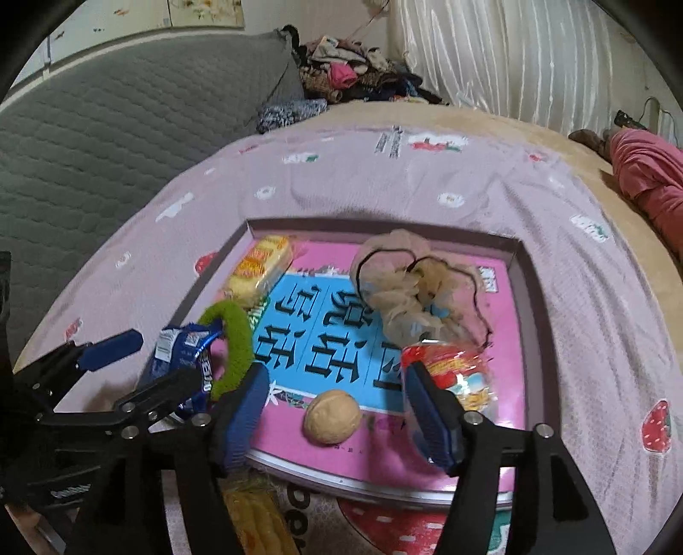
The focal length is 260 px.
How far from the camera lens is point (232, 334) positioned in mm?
175

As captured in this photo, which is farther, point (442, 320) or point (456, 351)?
point (442, 320)

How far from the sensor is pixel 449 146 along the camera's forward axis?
0.459m

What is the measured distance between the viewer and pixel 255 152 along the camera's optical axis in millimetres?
554

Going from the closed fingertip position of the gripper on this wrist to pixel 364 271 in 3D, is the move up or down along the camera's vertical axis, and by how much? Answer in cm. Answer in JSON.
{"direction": "up", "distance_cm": 5.5}

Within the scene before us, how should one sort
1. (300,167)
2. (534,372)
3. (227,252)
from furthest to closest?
1. (300,167)
2. (227,252)
3. (534,372)

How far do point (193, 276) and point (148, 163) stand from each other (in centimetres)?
56.2

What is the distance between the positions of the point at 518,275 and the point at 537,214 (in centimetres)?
14.6

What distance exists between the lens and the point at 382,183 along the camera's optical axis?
34.5 centimetres

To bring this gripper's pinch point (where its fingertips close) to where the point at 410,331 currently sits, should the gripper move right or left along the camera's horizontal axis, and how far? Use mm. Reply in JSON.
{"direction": "right", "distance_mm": 45}

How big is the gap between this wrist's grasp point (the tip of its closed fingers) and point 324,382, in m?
0.056

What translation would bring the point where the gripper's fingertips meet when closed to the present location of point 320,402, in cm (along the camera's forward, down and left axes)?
(1.5, 2.4, 1.2)

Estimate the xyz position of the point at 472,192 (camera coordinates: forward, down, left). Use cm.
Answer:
(30.7, -14.6, -18.3)

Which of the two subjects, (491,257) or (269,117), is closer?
(491,257)

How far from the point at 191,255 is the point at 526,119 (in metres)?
2.619

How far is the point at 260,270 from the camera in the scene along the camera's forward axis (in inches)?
9.02

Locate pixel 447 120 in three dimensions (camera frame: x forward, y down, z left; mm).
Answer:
(708, -624, -378)

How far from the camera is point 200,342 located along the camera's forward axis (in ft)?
0.527

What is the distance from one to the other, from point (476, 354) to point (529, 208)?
27.7 centimetres

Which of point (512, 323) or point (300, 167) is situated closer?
point (512, 323)

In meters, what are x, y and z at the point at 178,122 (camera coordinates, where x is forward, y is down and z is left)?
(0.570, -0.555, 0.508)

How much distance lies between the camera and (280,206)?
1.117 ft

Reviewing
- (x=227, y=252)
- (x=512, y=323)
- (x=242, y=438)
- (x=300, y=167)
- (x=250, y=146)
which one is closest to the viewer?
(x=242, y=438)

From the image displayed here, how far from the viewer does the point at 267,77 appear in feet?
2.884

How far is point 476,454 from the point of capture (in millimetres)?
53

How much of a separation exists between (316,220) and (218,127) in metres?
0.813

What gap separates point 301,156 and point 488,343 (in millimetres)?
480
